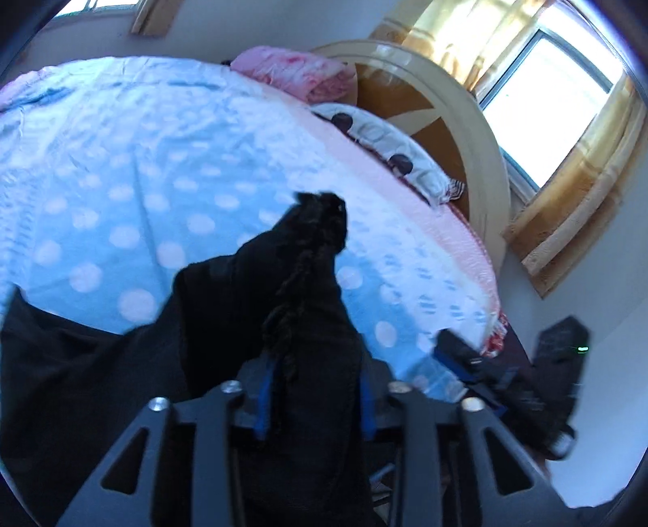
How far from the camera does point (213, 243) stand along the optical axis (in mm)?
229

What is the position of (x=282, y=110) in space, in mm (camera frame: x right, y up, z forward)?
(-106, 508, 630)

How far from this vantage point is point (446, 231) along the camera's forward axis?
56.6 cm

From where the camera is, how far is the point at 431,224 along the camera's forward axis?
0.530 metres

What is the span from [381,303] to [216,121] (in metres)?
0.458

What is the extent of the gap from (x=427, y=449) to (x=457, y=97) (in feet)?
4.035

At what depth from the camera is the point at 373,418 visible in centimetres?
6.8

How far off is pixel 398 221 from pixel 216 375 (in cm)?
40.9

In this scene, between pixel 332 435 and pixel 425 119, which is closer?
pixel 332 435

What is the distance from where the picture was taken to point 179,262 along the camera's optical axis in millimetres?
197

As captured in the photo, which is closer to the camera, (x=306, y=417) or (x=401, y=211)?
(x=306, y=417)

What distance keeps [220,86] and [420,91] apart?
87.6 cm

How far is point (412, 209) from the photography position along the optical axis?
54.5 cm

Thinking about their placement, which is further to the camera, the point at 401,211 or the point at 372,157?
the point at 372,157

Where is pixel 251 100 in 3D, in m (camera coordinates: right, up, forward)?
(-0.194, 0.528, 0.584)

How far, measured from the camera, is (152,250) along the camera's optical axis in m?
0.188

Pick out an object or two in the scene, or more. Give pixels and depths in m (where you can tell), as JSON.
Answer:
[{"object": "pink pillow", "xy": [299, 73], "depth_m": 0.822}, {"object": "wooden headboard", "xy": [457, 134], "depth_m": 0.806}, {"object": "black pants", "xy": [251, 307]}, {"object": "white patterned pillow", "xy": [385, 137], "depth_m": 0.722}, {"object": "blue dotted bedsheet", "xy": [121, 170], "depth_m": 0.215}]

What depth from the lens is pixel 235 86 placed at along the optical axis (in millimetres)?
617
